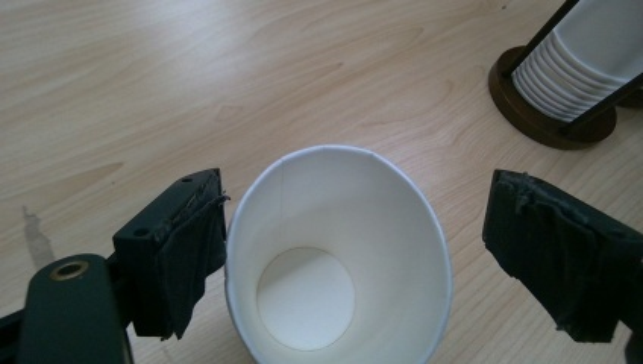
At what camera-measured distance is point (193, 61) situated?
0.243 m

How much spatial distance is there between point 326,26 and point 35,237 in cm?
25.3

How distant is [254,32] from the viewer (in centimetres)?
26.8

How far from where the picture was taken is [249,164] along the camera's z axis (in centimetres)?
21.1

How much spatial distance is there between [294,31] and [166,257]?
25.5cm

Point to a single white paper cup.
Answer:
(338, 257)

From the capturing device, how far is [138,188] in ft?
0.629

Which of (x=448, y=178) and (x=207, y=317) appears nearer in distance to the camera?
(x=207, y=317)

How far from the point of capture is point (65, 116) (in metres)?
0.206

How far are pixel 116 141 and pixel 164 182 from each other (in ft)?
0.142

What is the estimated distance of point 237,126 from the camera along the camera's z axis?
0.731 feet

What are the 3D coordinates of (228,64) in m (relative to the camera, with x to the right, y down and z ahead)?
(-0.070, -0.089, 0.247)

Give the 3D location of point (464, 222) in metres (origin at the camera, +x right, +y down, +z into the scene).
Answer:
(0.094, 0.026, 0.216)

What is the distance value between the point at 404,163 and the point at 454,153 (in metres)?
0.042

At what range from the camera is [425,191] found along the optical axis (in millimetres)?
222

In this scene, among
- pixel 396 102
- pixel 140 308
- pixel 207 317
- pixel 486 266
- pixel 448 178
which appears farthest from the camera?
pixel 396 102

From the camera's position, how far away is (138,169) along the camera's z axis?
0.197 m

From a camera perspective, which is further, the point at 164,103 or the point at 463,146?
the point at 463,146
